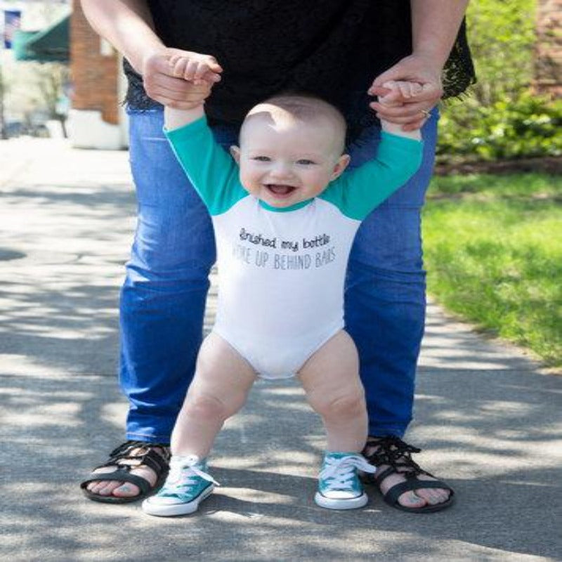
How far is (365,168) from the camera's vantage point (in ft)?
11.6

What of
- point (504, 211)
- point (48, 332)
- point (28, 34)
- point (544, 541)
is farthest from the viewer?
point (28, 34)

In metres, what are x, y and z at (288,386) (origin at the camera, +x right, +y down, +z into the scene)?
(0.03, 0.39, 5.17)

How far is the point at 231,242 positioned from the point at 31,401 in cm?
160

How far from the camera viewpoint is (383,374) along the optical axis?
12.7 feet

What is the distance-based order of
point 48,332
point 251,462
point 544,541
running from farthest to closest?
point 48,332 → point 251,462 → point 544,541

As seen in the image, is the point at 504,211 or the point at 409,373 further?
the point at 504,211

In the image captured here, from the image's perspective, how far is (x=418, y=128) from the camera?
11.4ft

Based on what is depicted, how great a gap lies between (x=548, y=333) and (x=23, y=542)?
3.15 meters

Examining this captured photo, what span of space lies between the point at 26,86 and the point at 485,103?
202ft

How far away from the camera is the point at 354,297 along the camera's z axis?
3.87 m

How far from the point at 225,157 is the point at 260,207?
172 millimetres

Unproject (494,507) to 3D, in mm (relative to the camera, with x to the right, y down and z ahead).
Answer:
(566, 599, 3650)

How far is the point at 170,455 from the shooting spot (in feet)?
12.8

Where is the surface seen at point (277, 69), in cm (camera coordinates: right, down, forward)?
(-1, -55, 358)

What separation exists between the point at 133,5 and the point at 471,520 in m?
1.59

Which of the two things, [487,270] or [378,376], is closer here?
[378,376]

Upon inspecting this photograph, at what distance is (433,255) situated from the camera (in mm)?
8312

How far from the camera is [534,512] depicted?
3.60 metres

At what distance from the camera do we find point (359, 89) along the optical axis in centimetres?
369

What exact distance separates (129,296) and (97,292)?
145 inches

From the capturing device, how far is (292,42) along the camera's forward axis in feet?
11.7

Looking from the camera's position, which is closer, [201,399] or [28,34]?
[201,399]
